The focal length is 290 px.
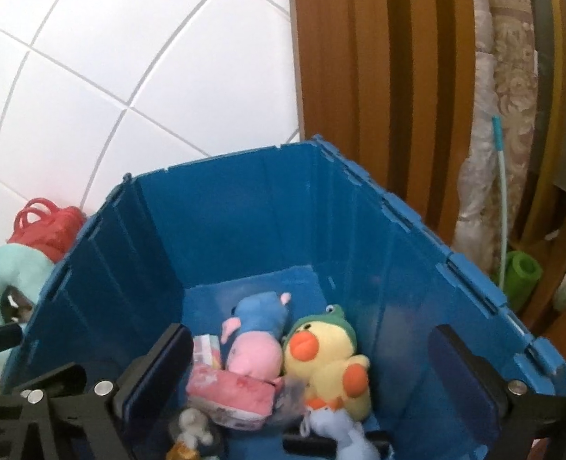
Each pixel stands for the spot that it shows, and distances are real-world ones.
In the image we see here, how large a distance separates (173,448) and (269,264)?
455mm

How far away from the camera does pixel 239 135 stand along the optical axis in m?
0.713

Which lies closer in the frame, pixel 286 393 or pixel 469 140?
pixel 286 393

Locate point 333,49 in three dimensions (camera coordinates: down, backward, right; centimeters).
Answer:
(-40.1, -53.5, 10.1)

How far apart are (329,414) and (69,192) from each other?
0.858 meters

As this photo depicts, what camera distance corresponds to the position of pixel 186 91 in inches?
24.69

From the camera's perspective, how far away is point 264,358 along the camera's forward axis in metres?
0.386

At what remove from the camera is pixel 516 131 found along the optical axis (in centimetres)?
64.4

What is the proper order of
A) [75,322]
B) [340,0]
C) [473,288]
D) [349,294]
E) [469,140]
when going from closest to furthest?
[473,288]
[75,322]
[349,294]
[340,0]
[469,140]

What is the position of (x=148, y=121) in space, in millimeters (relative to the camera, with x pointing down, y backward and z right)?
(-280, -641, -350)

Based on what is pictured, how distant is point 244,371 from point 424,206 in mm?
659

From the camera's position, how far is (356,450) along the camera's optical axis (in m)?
0.251

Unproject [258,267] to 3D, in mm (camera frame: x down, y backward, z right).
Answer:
(86, -661, -58)

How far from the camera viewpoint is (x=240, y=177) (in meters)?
0.565

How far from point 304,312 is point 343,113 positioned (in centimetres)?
45.2

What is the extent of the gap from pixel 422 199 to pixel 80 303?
808 millimetres

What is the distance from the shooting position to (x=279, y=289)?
0.621m

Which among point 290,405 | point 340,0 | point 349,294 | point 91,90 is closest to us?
point 290,405

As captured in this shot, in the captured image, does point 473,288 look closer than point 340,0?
Yes

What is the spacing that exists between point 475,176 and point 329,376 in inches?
28.55

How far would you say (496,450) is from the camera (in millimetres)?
36

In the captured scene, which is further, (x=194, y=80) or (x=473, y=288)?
(x=194, y=80)

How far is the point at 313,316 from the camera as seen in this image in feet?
1.439
